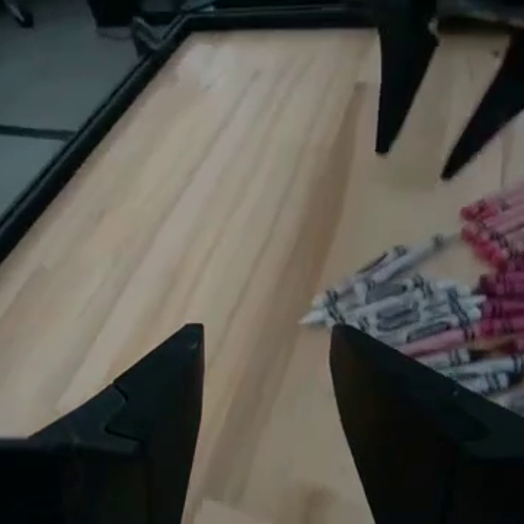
How far in the gripper's pointing direction does the crayons at <502, 297> lie beyond the fingertips?
A: 17.6 cm
B: 36.8 cm
Answer:
A
Determine the left-right offset of the crayons at <502, 297> from the fingertips.
A: 16.2 cm right
B: 16.2 cm left
Answer:
A
